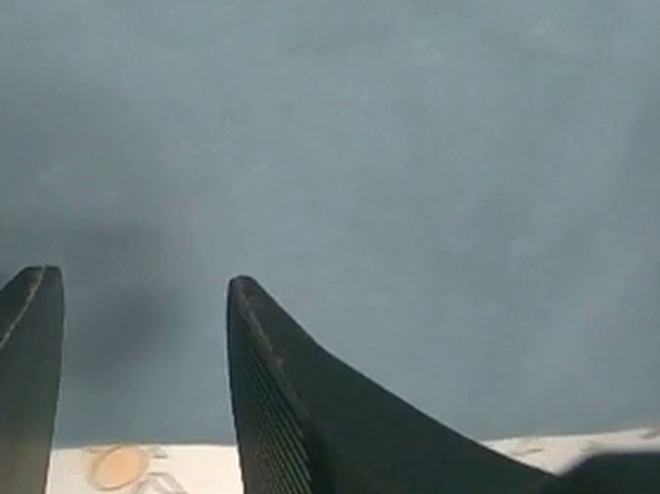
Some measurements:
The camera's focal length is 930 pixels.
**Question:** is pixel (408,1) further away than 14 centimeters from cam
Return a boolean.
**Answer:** true

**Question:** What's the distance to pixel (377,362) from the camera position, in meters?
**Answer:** around 0.203 meters

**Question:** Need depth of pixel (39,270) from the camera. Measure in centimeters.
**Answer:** around 14.4 centimeters

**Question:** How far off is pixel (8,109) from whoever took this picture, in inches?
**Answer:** around 6.2 inches

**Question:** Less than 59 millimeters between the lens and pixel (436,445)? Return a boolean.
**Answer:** false

